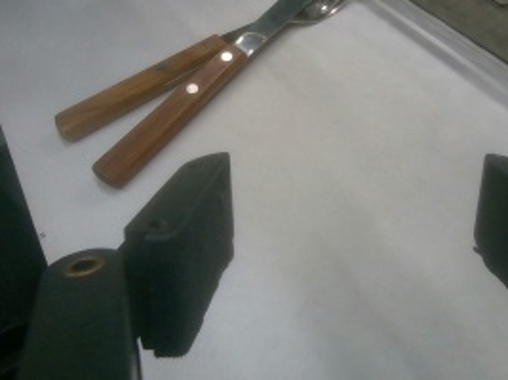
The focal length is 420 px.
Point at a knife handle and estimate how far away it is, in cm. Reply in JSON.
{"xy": [132, 92], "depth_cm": 21.8}
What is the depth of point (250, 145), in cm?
20.7
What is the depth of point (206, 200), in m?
0.08
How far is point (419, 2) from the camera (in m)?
0.25
